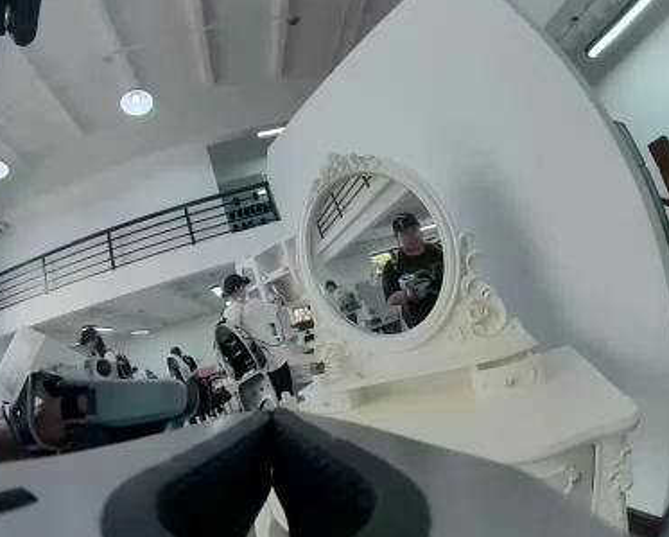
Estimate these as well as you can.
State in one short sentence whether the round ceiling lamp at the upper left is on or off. The round ceiling lamp is on.
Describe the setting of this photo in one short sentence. It is a large indoor space with white walls, a high ceiling and several people working.
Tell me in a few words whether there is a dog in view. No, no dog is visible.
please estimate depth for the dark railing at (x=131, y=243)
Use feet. 12.3 feet
